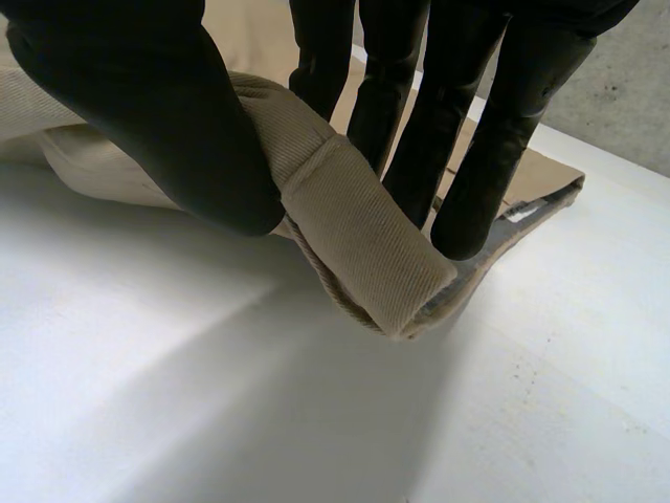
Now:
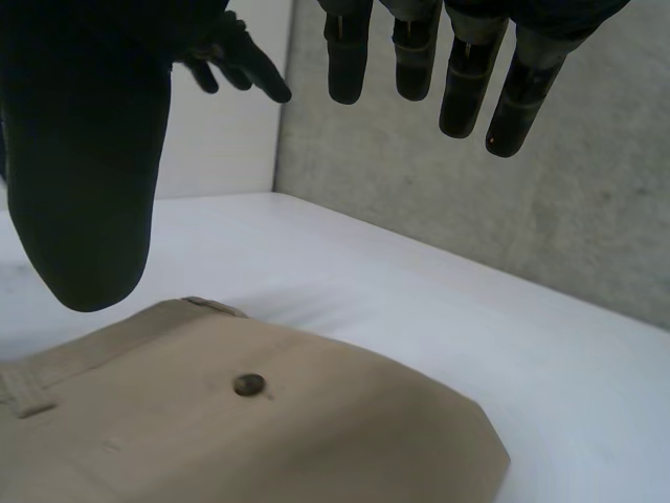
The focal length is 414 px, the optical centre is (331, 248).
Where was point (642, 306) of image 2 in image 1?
[570, 119]
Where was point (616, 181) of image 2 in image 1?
out of view
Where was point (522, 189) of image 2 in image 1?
out of view
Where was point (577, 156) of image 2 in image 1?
out of view
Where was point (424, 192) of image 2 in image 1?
out of view
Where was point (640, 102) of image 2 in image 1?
out of view
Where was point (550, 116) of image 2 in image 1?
out of view
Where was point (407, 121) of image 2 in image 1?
out of view
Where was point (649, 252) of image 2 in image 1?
[589, 65]
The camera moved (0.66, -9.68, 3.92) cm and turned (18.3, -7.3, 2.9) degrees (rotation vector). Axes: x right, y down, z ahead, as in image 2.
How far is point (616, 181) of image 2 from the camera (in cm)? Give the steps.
In image 1: out of view, so can't triangulate
Depth by eye ≈ 55.4 cm
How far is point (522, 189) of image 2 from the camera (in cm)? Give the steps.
In image 1: out of view, so can't triangulate
Depth by eye ≈ 63.5 cm
